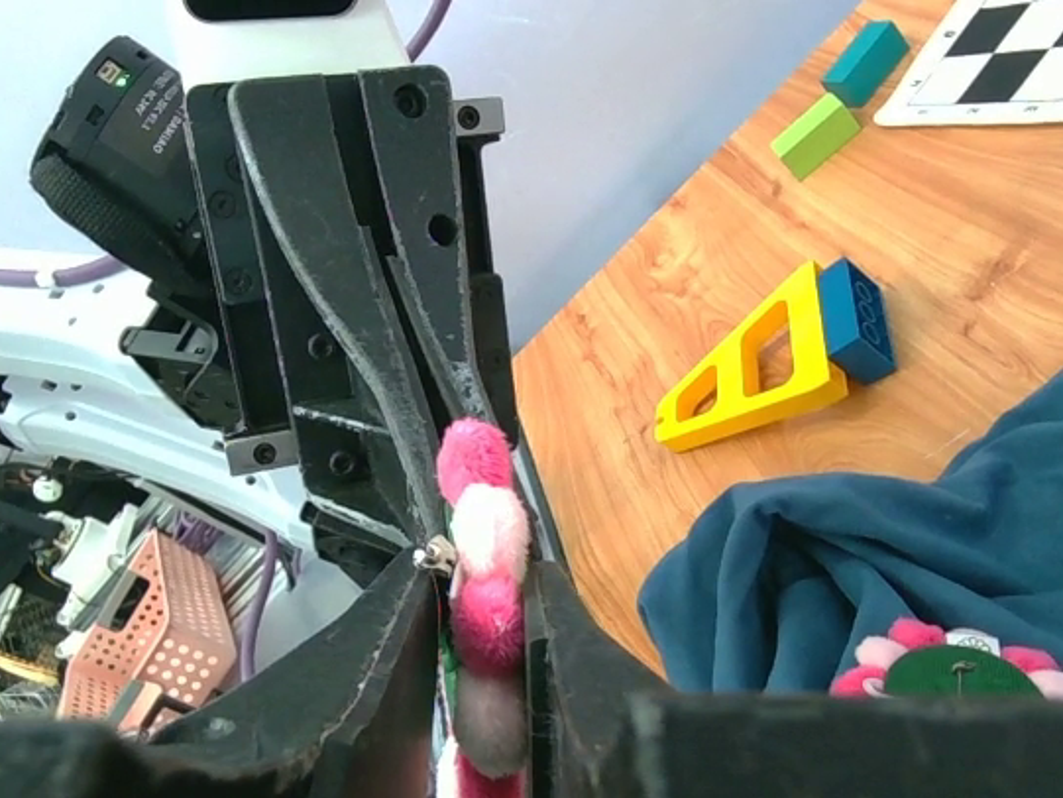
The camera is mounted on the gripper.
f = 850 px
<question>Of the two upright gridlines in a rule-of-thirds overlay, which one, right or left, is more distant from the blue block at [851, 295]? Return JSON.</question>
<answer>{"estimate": "left"}</answer>
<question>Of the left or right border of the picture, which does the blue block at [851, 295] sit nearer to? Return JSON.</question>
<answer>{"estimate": "right"}</answer>
